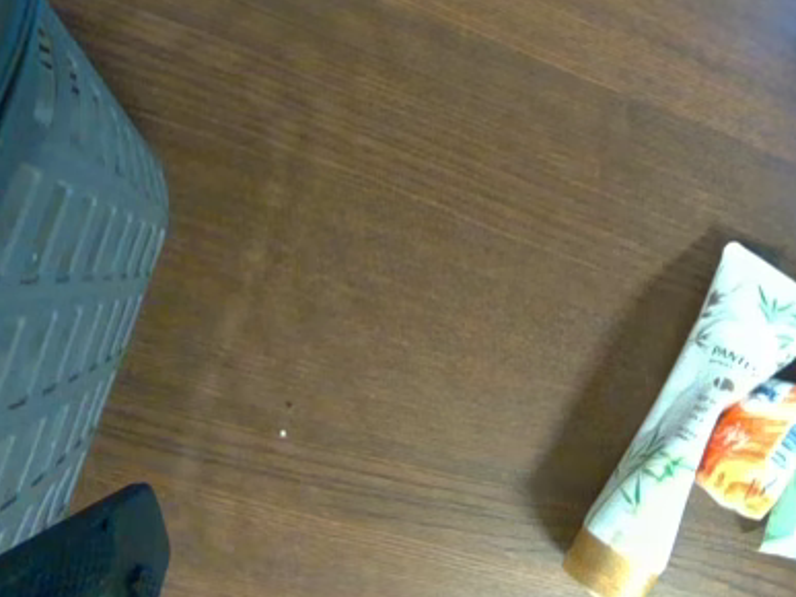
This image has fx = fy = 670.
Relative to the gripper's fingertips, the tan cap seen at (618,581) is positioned 6 centimetres right, 22 centimetres down and 18 centimetres forward.
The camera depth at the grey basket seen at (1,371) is 17 centimetres.
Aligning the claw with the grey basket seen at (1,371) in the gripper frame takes 12 centimetres left and 2 centimetres down.
